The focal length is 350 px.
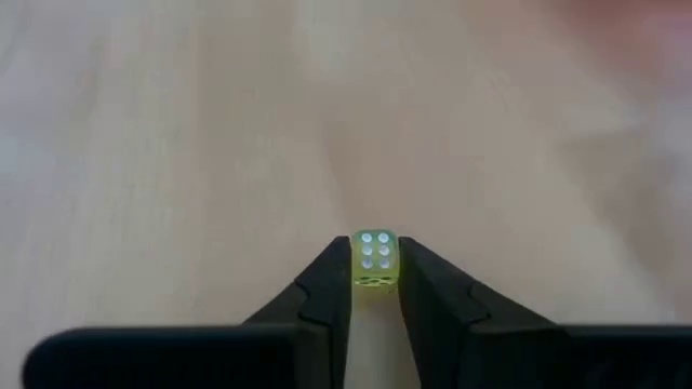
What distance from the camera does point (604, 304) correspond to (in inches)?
4.25

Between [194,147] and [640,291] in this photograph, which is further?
[194,147]

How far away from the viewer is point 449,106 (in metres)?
0.153

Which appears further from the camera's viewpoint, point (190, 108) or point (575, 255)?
point (190, 108)

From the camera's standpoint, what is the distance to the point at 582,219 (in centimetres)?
12.4

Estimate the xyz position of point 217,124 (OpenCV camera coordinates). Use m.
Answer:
(-0.052, -0.029, 0.147)

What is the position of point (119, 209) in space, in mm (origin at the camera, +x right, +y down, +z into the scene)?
(-80, 5, 125)

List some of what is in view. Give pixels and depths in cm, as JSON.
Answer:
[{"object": "tiny yellow-green die", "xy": [376, 256], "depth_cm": 10.4}]

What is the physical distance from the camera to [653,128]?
147 mm

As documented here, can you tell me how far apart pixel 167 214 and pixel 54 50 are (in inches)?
4.83

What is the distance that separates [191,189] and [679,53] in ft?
0.775

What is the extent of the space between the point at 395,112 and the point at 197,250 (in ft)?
0.312

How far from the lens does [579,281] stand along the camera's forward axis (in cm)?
11.2

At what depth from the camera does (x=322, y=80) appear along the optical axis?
6.35 inches

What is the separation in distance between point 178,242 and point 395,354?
0.079 meters

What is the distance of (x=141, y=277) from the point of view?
0.367 feet

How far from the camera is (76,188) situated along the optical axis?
0.425 ft

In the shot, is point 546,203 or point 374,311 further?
point 546,203
